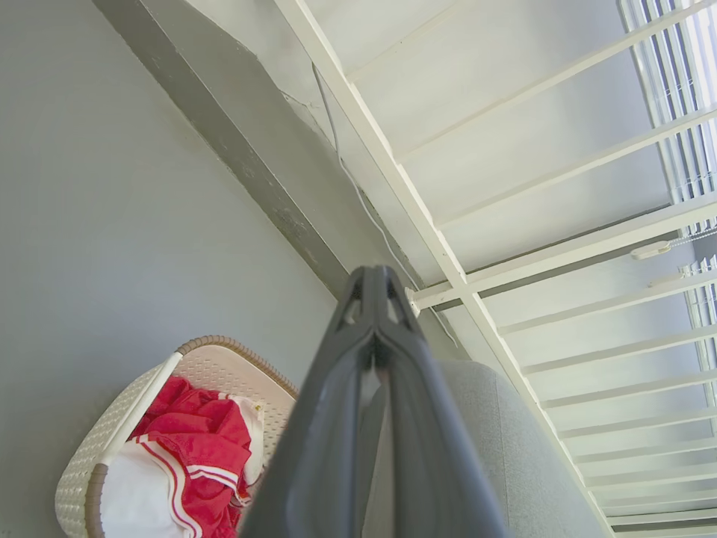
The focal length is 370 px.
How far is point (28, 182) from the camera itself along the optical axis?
1.367ft

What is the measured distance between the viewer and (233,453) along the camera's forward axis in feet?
1.475

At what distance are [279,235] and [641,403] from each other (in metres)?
1.216

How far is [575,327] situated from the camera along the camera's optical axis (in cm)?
107.4

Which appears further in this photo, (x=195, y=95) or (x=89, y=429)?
(x=195, y=95)

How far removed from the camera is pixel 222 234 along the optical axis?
0.647 meters

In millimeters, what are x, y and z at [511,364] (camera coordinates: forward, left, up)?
(1090, -454, -282)

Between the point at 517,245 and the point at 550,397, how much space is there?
0.523 metres

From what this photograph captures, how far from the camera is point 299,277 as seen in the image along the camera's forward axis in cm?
79.2

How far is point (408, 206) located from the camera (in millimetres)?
836

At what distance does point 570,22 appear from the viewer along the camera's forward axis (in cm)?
75.2

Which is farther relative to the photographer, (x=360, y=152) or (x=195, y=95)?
(x=360, y=152)

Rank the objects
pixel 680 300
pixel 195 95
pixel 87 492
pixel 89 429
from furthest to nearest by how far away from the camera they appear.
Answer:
pixel 680 300
pixel 195 95
pixel 89 429
pixel 87 492

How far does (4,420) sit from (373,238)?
802mm

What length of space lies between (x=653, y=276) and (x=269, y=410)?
3.569 ft

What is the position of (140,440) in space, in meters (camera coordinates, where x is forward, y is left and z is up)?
(0.389, 0.234, -0.184)

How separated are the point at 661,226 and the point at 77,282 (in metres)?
1.067

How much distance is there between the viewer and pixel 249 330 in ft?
2.069

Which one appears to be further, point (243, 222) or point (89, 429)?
point (243, 222)

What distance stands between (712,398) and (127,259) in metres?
1.557

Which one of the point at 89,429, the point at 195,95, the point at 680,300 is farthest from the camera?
the point at 680,300

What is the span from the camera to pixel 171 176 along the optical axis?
595 millimetres

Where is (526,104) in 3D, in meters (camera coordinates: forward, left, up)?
(0.878, -0.411, 0.403)
